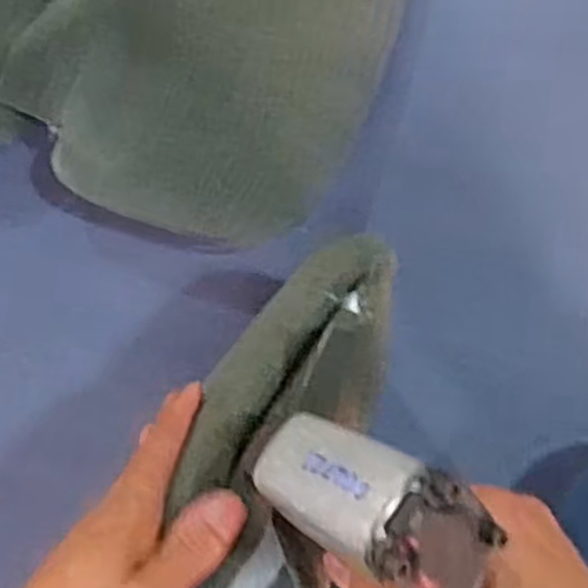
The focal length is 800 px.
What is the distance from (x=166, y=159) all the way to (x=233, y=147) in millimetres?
49

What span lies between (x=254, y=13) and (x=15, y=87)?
6.90 inches

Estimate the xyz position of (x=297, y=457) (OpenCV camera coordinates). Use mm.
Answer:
(0, 64, 328)

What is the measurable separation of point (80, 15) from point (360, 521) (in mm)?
383

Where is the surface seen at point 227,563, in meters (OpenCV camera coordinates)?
(-0.031, 0.119, 0.366)

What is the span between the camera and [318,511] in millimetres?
305

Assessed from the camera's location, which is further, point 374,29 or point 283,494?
point 374,29

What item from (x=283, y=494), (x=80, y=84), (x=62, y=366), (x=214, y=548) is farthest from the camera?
(x=62, y=366)

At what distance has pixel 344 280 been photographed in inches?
16.66

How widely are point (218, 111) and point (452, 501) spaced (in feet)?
1.134

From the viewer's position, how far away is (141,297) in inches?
23.34

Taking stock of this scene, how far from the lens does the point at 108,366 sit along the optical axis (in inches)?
23.29

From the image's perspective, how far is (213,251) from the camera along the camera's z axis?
589mm

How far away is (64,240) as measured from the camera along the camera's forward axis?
581 millimetres

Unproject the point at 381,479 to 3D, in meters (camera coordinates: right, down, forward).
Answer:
(0.029, 0.064, 0.294)

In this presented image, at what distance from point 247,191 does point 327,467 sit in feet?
0.943

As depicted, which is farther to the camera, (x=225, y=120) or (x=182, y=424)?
(x=225, y=120)

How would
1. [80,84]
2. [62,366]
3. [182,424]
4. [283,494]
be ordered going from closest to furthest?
[283,494], [182,424], [80,84], [62,366]

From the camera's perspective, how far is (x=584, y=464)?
1.871ft

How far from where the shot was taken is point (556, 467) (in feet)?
1.932

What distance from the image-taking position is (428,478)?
28.3 centimetres

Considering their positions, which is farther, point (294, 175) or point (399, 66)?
point (399, 66)

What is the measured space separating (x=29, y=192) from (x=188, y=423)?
258 mm
